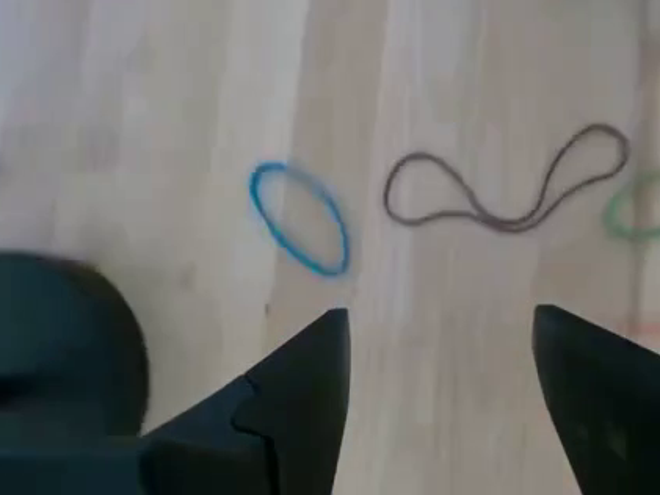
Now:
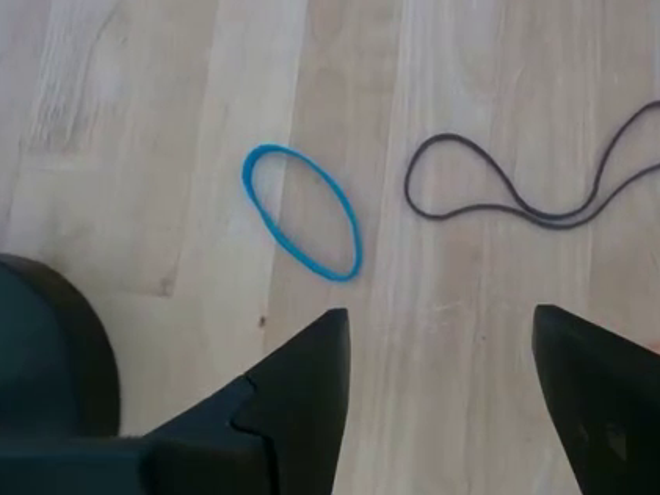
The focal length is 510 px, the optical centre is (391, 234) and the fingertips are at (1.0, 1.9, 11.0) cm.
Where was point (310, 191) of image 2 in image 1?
[305, 201]
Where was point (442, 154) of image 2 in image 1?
[416, 170]
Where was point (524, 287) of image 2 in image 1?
[484, 280]
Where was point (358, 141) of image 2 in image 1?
[344, 160]
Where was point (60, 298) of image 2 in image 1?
[98, 295]
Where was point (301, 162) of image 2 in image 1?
[298, 177]
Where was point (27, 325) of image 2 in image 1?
[70, 316]
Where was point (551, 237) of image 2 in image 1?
[505, 238]
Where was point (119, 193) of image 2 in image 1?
[146, 201]
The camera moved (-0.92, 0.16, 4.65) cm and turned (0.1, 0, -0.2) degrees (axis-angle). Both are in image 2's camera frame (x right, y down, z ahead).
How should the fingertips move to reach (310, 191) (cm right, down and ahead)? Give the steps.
Match in image 1: (305, 201)
Lens distortion: small, but there's too little parallax to triangulate reliably
Estimated depth ~ 23.4 cm
Right of the camera = (x - centre x) * depth / focal length = (310 - 391) * 23.4 / 510 = -3.7 cm
Down from the camera = (y - centre y) * depth / focal length = (191 - 234) * 23.4 / 510 = -2.0 cm
From the fingertips = (right, down, depth) - fingertips = (-3.7, -2.0, 23.4) - (1.0, 1.9, 11.0) = (-4.7, -3.9, 12.4) cm
If I closed now, would that point be between the fingertips? no
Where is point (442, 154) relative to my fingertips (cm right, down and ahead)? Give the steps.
Match in image 1: (416, 170)
Lens distortion: small
Without the rotation = (416, 170) rotated by (-0.1, 0, 0.2) degrees = (416, 171)
Shift in x = 416 - 442 = -26 px
Pixels from centre = 416 - 391 = 25 px
Depth = (focal length * move right - pixels from centre * move ahead) / shift = (510 * (-0.92) - 25 * 4.65) / (-26) = (-469.2 - 116.25) / (-26) = -585.45 / (-26) = 22.5 cm
Right of the camera = (x - centre x) * depth / focal length = (442 - 391) * 22.5 / 510 = 2.2 cm
Down from the camera = (y - centre y) * depth / focal length = (154 - 234) * 22.5 / 510 = -3.5 cm
From the fingertips = (right, down, depth) - fingertips = (2.2, -3.5, 22.5) - (1.0, 1.9, 11.0) = (1.2, -5.4, 11.5) cm
If I closed now, would that point be between the fingertips? no
